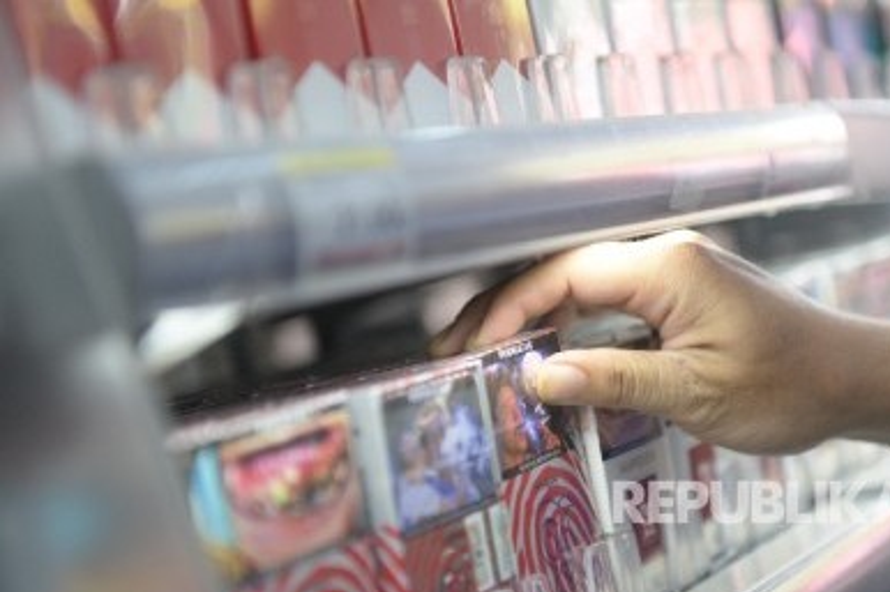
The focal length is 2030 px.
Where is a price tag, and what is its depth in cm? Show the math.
Pixel: (349, 215)
Opposite edges: (291, 208), (409, 224)
Span in the image = sqrt((409 - 291)^2 + (224 - 208)^2) = 119 px
True span: about 4.2 cm
Depth = focal length * true span / span in the image = 2030 * 4.2 / 119 = 71.6 cm
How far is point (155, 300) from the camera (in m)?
0.674
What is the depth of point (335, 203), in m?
0.711
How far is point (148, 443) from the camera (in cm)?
66.8
